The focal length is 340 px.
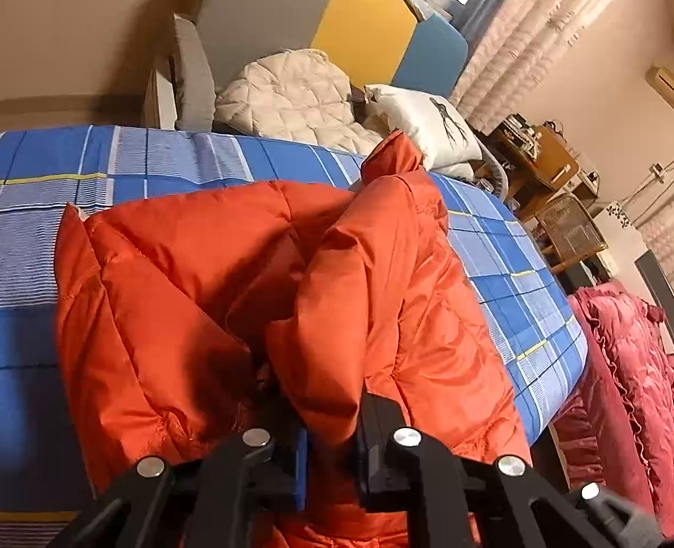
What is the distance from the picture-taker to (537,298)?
27.31 inches

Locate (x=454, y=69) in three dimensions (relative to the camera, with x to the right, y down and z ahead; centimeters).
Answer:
(55.2, -96.0, 131.9)

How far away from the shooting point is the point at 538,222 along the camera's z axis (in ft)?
5.521

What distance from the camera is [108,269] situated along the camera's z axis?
10.9 centimetres

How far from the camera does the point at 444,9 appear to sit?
1293 mm

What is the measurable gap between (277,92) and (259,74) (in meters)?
0.074

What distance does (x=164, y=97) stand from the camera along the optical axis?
79.1cm

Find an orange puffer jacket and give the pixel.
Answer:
(226, 295)

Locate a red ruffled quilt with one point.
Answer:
[631,384]

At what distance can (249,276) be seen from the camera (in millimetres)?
144

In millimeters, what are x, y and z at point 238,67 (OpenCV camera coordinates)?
(-301, -648, 894)

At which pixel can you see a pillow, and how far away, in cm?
(426,118), 100.8 cm

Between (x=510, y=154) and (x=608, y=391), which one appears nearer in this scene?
(x=608, y=391)

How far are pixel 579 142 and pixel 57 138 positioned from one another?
3681mm

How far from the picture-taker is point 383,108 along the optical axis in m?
0.980

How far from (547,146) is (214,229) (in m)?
2.768

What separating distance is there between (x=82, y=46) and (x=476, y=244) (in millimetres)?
1510

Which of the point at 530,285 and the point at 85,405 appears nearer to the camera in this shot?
the point at 85,405

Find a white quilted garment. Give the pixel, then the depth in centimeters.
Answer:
(293, 96), 84.8 centimeters

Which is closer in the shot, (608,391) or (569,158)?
(608,391)

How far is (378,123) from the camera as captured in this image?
1.038 meters
